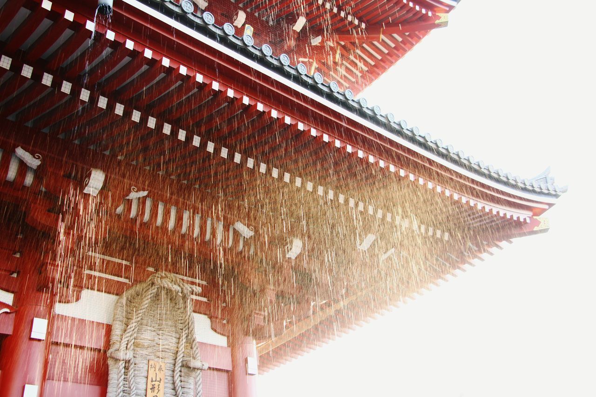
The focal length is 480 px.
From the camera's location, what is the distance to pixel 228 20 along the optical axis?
7.77m

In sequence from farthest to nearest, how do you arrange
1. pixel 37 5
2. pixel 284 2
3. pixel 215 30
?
pixel 284 2
pixel 215 30
pixel 37 5

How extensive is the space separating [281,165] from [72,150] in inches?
81.8

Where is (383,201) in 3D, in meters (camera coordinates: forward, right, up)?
(5.91, 1.06, -0.04)

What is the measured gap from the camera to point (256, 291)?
20.1ft

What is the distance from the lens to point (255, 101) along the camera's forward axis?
4371 millimetres

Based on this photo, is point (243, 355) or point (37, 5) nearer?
point (37, 5)

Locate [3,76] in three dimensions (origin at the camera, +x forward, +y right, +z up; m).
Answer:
(3.72, -2.31, 0.95)

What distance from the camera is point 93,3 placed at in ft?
11.3

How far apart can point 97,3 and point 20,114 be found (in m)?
1.48

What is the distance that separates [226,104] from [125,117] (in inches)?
35.6

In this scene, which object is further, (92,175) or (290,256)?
(290,256)

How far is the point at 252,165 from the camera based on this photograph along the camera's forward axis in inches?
196

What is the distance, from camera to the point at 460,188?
238 inches

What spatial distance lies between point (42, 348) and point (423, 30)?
821cm

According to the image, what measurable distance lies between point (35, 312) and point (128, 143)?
6.21 ft

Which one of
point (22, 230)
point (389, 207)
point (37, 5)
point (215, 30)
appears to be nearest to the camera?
point (37, 5)

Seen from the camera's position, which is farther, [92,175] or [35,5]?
[92,175]

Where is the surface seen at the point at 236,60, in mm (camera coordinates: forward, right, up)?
(4180, -542, 1214)

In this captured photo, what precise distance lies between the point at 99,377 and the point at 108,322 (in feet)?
1.90

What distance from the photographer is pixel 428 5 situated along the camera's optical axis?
8711mm

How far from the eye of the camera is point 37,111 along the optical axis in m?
4.18

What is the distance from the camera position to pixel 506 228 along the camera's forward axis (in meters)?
6.86
